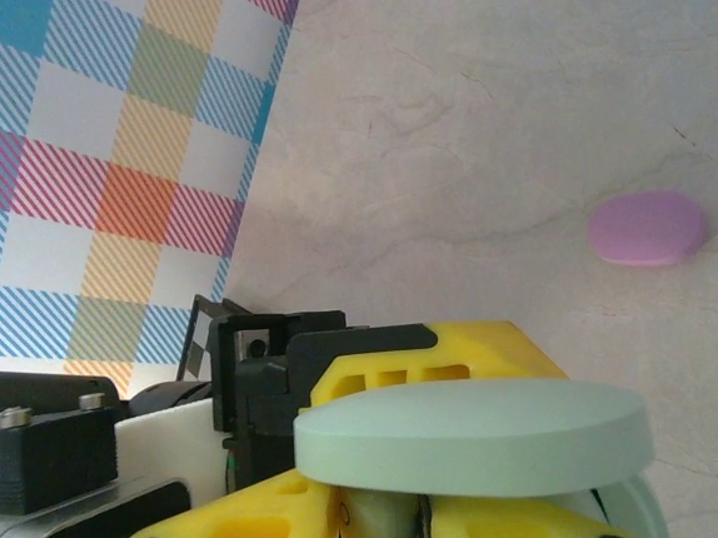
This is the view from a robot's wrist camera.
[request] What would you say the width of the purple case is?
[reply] 43 mm
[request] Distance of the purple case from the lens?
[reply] 275 mm
